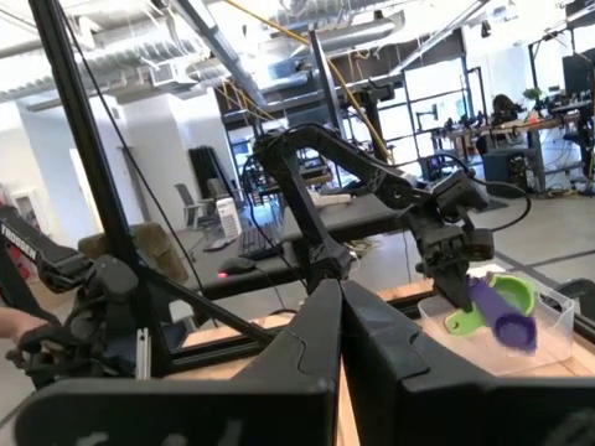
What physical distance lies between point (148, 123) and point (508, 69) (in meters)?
5.219

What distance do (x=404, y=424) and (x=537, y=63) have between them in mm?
6691

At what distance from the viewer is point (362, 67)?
19.168ft

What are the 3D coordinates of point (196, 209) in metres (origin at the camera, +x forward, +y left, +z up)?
(5.760, 1.438, 0.183)

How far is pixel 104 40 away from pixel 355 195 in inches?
162.12

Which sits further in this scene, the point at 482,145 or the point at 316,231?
the point at 482,145

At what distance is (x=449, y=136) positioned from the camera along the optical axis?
5841 millimetres

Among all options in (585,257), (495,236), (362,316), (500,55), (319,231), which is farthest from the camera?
(500,55)

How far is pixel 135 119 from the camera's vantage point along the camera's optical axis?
5.692 metres

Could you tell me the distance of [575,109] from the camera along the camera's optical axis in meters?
4.700

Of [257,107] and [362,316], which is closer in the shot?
[362,316]

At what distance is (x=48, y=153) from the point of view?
17.447 feet

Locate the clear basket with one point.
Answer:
(555, 325)

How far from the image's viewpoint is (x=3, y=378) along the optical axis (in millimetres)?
3209

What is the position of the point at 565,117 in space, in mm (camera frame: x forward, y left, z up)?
(4780, -3251, 1282)

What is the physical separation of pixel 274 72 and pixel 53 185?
10.985 ft

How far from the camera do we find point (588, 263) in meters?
2.965

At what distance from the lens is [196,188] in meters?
5.899
